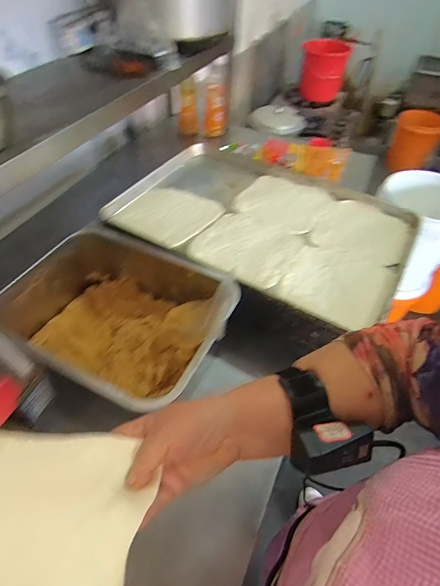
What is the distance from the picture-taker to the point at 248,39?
6.764ft

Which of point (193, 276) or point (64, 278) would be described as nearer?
point (193, 276)

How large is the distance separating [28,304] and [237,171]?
0.59 metres

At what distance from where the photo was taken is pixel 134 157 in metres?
1.23

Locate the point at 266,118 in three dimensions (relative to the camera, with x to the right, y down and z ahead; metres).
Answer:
(0.249, -0.929, 1.866)

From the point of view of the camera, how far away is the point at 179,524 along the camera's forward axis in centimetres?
74.2

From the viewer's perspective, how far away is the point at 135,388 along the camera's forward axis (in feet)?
1.80

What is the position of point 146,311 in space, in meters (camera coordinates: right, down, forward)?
(-0.138, 0.035, 0.662)

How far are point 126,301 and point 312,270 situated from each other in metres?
0.37

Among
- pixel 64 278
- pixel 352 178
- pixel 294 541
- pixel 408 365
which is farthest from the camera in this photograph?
pixel 352 178

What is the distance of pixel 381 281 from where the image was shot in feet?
2.18

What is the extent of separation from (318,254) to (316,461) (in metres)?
0.50

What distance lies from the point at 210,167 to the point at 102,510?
823mm

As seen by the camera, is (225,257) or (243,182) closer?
(225,257)

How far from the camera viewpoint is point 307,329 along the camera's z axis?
605 mm

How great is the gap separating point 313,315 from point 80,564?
44.3 centimetres

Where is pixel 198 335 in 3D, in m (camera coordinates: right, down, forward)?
(-0.033, 0.065, 0.529)

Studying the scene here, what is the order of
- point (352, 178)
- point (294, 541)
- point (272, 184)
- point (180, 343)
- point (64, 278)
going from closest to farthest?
point (294, 541)
point (180, 343)
point (64, 278)
point (272, 184)
point (352, 178)

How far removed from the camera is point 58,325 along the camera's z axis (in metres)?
0.65

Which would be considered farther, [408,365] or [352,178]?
[352,178]

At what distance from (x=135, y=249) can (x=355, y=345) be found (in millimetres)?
434

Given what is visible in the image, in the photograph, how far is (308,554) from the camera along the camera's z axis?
0.34 meters

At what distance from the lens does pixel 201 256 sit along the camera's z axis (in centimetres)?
67.8
